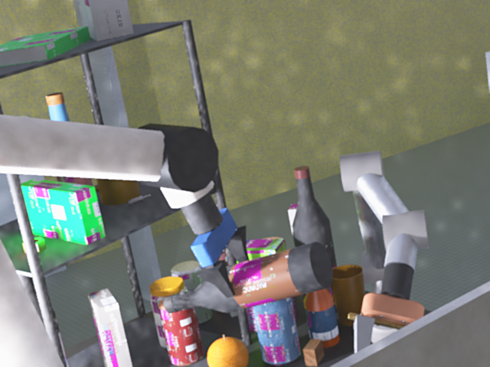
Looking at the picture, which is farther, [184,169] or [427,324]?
[184,169]

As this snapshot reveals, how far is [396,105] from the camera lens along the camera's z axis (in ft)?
18.32

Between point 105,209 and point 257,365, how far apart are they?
402 millimetres

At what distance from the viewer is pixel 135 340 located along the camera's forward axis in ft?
6.48

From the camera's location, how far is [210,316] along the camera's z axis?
202.0 cm

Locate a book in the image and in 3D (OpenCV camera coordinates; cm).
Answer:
(41, 46), at (-31.6, -21.4, 150.9)

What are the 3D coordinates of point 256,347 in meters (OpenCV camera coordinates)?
(0.021, 0.315, 1.861)

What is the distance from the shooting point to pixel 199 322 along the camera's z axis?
2001 millimetres

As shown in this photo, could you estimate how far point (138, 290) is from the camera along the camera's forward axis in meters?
2.06

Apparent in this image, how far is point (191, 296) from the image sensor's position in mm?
1639

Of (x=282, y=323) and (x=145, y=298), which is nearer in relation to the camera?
(x=282, y=323)

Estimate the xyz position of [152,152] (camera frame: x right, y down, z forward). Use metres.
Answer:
(-0.138, -0.046, 1.452)

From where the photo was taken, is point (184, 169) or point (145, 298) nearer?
point (184, 169)

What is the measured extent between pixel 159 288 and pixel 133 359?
0.15m

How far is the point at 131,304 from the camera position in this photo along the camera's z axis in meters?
4.14

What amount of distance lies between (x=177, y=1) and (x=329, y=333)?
3286 mm

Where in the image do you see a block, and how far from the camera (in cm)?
[313,352], 173.9 cm

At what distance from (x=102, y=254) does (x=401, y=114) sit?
1947 millimetres

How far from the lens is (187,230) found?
4970 millimetres
